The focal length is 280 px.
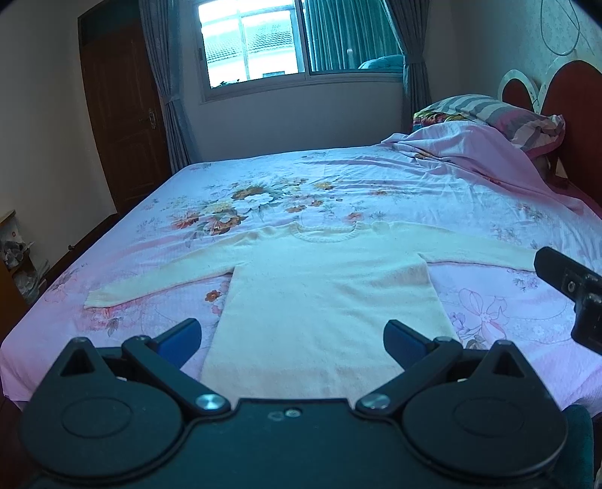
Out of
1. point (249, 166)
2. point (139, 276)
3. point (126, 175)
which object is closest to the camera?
point (139, 276)

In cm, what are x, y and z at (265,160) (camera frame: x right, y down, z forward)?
(-14.6, -48.2, 137.6)

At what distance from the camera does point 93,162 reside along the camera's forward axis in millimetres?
2203

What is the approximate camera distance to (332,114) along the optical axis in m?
1.952

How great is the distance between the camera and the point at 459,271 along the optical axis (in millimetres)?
471

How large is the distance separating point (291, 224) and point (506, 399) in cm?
66.1

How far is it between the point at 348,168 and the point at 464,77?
63.67 inches

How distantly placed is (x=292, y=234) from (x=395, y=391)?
60.6 centimetres

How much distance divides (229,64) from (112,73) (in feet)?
3.742

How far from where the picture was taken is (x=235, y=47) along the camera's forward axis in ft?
5.965

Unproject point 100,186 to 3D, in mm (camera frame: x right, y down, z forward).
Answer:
(-2005, -711, 2336)

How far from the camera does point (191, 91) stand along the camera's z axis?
191.1 cm

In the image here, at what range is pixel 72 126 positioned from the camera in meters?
1.845

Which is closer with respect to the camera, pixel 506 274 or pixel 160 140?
pixel 506 274

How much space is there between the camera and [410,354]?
0.109 meters

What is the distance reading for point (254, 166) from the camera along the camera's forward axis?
1315 mm

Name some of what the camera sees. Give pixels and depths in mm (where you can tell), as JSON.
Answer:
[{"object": "brown door", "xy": [120, 124], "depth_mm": 2037}, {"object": "window", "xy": [297, 41]}, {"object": "floral pink bed sheet", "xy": [339, 188], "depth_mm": 898}, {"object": "cream long-sleeved knit sweater", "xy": [331, 290], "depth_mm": 485}, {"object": "red headboard", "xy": [576, 113]}, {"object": "rumpled pink blanket", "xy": [474, 151], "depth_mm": 827}]

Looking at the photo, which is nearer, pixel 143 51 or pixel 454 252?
pixel 454 252
